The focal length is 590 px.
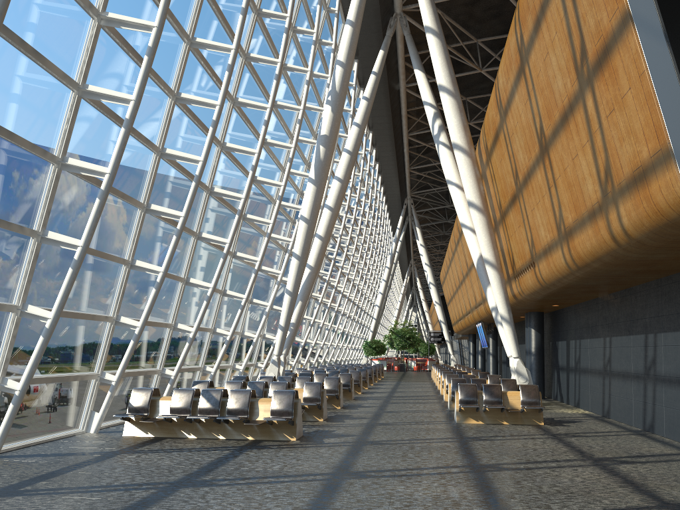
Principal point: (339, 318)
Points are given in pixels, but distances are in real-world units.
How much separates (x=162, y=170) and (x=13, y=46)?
14.5 feet

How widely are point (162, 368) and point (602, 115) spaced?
10.5 meters

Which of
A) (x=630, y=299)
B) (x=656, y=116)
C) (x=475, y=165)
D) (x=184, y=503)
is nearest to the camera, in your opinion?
(x=184, y=503)

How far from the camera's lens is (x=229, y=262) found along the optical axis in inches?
654

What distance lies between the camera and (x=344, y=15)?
21744mm

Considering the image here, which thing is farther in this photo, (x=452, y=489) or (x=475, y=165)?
(x=475, y=165)

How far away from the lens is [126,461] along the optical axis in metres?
8.27

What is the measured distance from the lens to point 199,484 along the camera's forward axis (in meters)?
6.90

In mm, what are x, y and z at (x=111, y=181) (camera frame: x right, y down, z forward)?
(-3303, -1977, 8454)

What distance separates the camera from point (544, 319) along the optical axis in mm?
21628

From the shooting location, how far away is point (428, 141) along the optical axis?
42531mm

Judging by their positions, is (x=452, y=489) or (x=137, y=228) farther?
(x=137, y=228)

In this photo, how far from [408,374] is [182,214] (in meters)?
33.7

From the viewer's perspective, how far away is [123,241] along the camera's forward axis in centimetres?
1093

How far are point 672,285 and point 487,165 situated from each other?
6.97 m

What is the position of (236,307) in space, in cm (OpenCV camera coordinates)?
(-323, -34, 1834)

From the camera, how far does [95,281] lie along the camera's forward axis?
409 inches

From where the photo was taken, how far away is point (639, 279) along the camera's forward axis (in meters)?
11.4

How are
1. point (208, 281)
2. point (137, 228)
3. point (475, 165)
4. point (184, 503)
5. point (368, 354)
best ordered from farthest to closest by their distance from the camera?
point (368, 354)
point (475, 165)
point (208, 281)
point (137, 228)
point (184, 503)

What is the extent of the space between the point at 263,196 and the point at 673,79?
43.7 ft

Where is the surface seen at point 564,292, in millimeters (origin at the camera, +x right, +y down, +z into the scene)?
(5397, -625, 14057)

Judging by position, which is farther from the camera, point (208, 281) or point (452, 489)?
point (208, 281)

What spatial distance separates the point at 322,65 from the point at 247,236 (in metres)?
7.60
